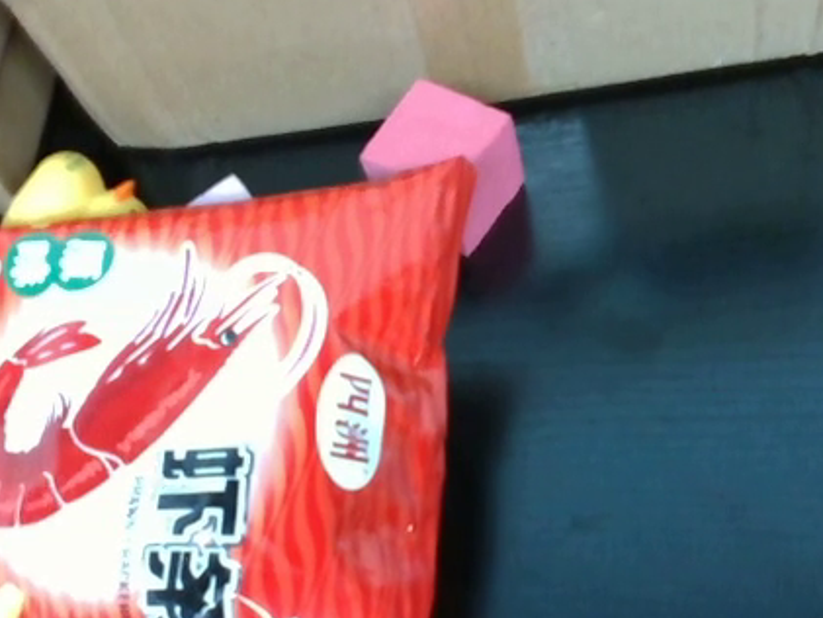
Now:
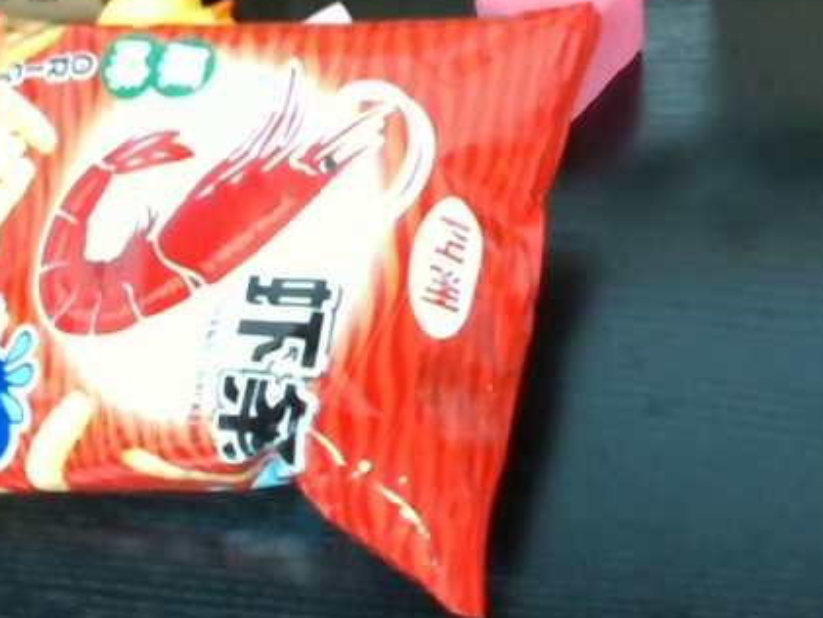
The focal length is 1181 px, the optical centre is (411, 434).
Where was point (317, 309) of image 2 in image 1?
[231, 477]
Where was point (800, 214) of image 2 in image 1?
[691, 321]
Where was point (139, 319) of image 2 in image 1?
[62, 505]
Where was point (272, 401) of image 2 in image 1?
[197, 572]
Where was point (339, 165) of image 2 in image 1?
[239, 336]
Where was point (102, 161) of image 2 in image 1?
[14, 356]
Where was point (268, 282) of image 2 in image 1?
[183, 455]
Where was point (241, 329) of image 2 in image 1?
[161, 504]
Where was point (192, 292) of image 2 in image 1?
[111, 473]
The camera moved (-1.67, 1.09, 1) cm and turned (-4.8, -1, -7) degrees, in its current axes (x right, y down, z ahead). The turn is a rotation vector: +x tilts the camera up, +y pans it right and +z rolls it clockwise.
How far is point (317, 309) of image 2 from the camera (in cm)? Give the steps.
Match in image 1: (231, 477)
Lens distortion: small
With the camera's turn undone = (231, 477) rotated by (4.8, 1, 7) degrees = (254, 357)
Disparity in x = 254 - 317 = -63 px
Pixels from centre = 254 - 411 = -157 px
Depth = (focal length * move right - pixels from centre * move ahead) / disparity = (1181 * (-1.67) - (-157) * 1) / (-63) = (-1972.27 - (-157)) / (-63) = -1815.27 / (-63) = 28.8 cm
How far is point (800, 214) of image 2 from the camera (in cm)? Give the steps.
Match in image 1: (691, 321)
Lens distortion: small
With the camera's turn undone = (691, 321) rotated by (4.8, 1, 7) degrees = (734, 257)
Disparity in x = 734 - 800 = -66 px
Pixels from centre = 734 - 411 = 323 px
Depth = (focal length * move right - pixels from centre * move ahead) / disparity = (1181 * (-1.67) - 323 * 1) / (-66) = (-1972.27 - 323) / (-66) = -2295.27 / (-66) = 34.8 cm
